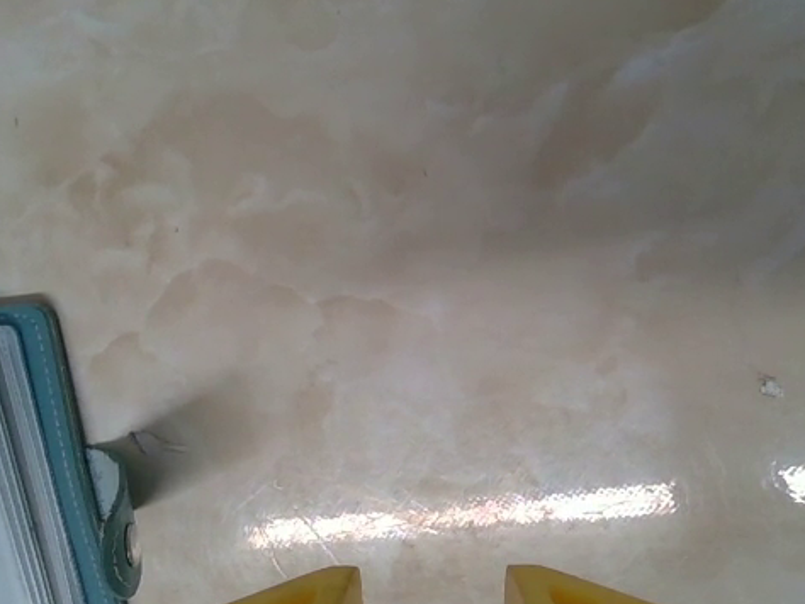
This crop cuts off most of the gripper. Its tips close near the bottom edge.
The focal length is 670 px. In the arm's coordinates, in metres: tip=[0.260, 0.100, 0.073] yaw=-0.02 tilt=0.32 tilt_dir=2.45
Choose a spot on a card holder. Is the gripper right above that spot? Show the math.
Card holder: at (48, 440)
Going straight down, the gripper lands at: (504, 427)
Gap right in the image ≈ -0.124 m
Gap up in the image ≈ -0.011 m
Image right, in the arm's axes = (cos(yaw), sin(yaw)) = (cos(-0.02), sin(-0.02)) = (1.000, -0.020)
Image up, in the arm's axes = (-sin(yaw), cos(yaw)) = (0.020, 1.000)
Move = gap right × image right + gap up × image up = -0.124 × (1.000, -0.020) + (-0.011) × (0.020, 1.000) = (-0.124, -0.009) m
Target = tip + move = (0.260, 0.100) + (-0.124, -0.009) = (0.136, 0.091) m
Distance to move = √((-0.124)² + (-0.009)²) = 0.124 m
Lined up (within 0.02 m)? 0.124 ≥ 0.02, so no
